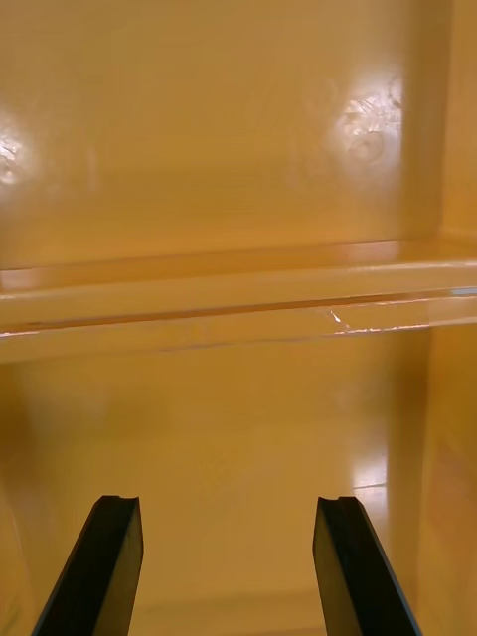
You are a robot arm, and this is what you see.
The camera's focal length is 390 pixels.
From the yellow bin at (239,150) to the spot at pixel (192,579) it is 30.9 cm.
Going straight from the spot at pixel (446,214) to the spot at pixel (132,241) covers 19.2 cm.
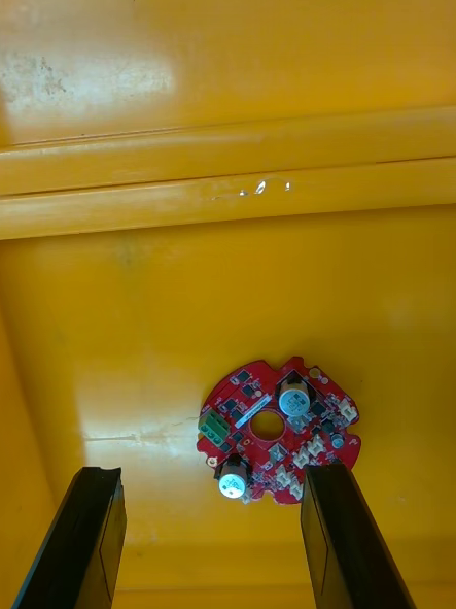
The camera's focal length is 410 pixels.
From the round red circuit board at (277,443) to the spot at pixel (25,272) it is 17.2 cm.
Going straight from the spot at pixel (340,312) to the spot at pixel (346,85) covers 11.1 cm.
